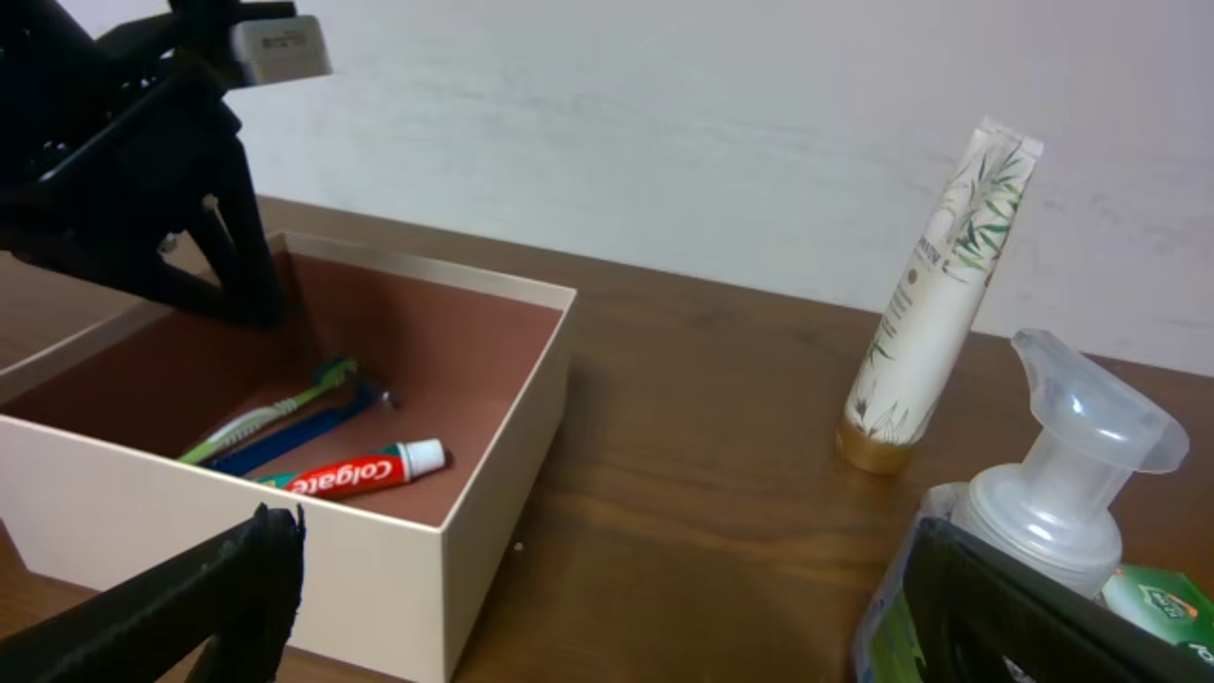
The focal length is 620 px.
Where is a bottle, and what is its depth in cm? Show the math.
Pixel: (955, 258)
Opposite edges: (861, 468), (1011, 132)
Size in the image = sqrt((1011 - 861)^2 + (468 - 132)^2) = 368 px
Real size: about 20.2 cm
Distance from the camera = focal length * real size / size in the image = 620 * 20.2 / 368 = 34.0 cm
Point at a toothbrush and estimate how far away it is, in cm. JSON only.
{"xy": [247, 425], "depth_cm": 33.6}
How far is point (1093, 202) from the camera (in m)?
0.50
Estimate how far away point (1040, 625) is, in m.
0.07
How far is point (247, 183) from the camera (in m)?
0.23
